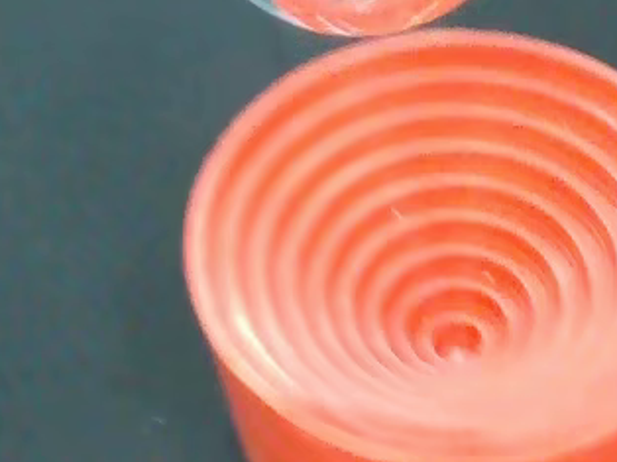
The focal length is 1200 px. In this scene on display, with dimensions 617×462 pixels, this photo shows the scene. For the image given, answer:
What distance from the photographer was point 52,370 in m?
0.269

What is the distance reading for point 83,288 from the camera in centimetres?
28.0

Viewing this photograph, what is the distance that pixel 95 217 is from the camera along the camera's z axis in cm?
29.0

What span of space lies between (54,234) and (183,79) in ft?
0.179

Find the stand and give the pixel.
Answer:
(458, 301)

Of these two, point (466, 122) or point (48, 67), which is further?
point (48, 67)

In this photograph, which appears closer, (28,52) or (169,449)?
(169,449)

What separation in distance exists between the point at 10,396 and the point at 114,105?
8.2cm

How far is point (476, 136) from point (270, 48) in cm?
10.0

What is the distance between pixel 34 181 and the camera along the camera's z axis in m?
0.297

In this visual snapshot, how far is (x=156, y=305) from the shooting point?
276 millimetres

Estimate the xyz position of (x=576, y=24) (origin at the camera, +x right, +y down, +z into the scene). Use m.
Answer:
(0.069, -0.053, 0.308)

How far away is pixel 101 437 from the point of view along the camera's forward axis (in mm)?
260

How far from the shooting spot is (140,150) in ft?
0.984

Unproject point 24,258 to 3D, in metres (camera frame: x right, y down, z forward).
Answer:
(-0.067, 0.006, 0.285)

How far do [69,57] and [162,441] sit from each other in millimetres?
113

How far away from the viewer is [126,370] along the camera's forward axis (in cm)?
26.8
